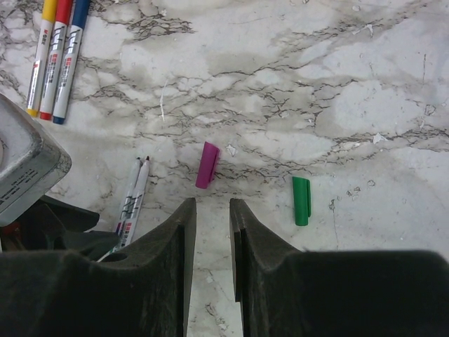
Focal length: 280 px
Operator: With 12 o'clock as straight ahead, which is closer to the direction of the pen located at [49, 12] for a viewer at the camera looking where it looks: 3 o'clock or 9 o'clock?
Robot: 9 o'clock
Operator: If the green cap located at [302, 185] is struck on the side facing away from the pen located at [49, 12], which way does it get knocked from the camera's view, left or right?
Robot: left
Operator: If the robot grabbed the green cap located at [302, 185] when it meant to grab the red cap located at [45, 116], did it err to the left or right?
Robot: right
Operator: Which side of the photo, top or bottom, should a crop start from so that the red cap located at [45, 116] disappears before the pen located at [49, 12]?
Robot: bottom
